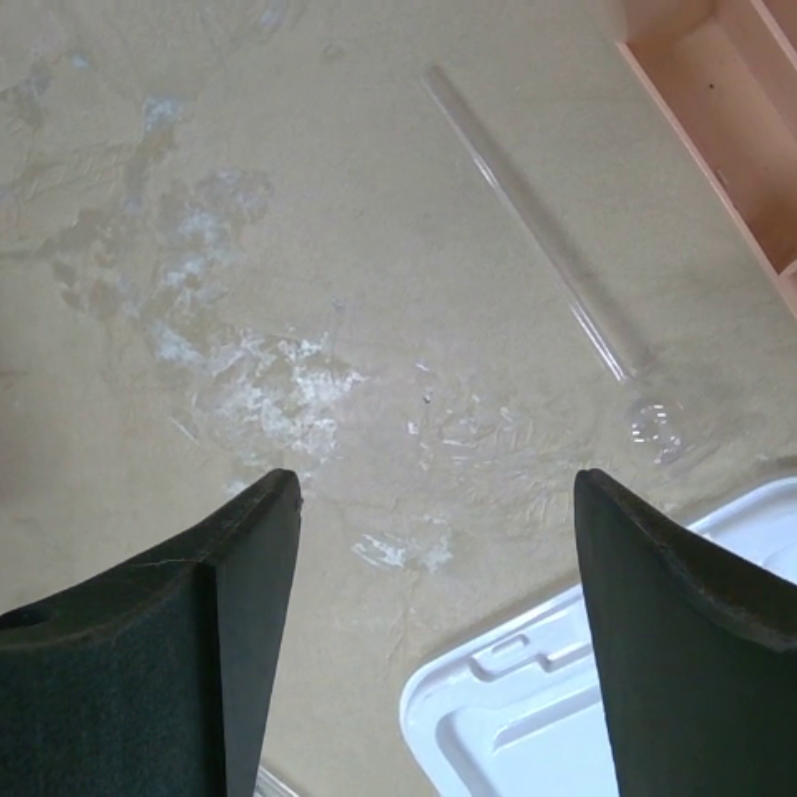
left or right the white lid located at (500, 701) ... right
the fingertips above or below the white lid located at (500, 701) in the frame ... above
